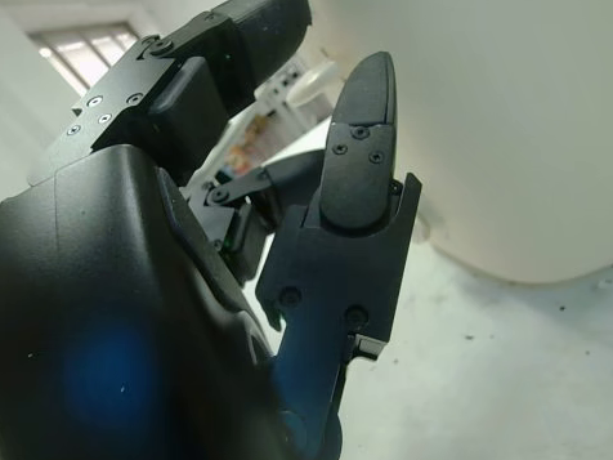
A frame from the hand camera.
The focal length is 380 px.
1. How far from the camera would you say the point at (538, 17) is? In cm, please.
12.1 cm
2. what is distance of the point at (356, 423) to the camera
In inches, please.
6.9 in
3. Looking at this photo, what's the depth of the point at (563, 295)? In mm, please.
163 mm
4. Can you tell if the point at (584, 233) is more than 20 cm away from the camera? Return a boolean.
false
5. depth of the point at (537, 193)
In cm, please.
14.7 cm
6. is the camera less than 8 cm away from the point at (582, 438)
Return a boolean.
false
